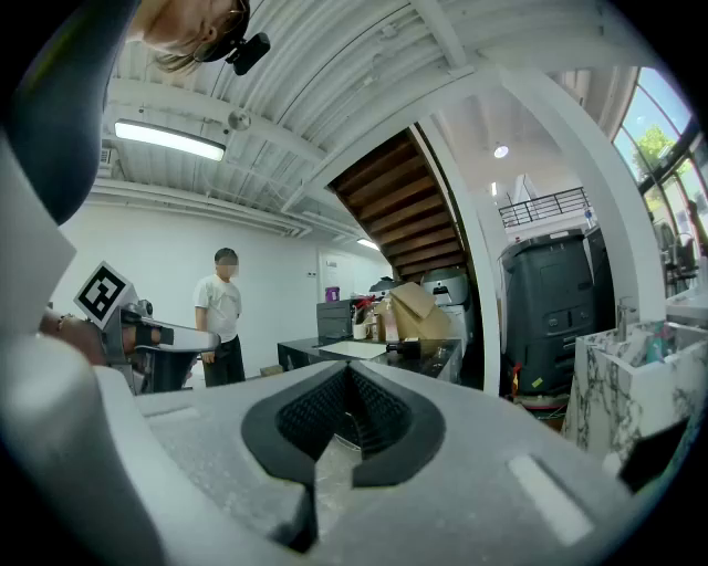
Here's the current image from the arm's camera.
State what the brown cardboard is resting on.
The dark table
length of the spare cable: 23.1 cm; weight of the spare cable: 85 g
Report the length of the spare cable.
The spare cable is 23.1 cm long.
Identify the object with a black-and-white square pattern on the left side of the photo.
It is a square fiducial marker tag mounted on a device.
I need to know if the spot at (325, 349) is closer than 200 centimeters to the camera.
yep
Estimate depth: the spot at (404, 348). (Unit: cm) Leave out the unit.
59
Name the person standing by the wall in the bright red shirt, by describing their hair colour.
The shirt is white, not red; the hair is dark.
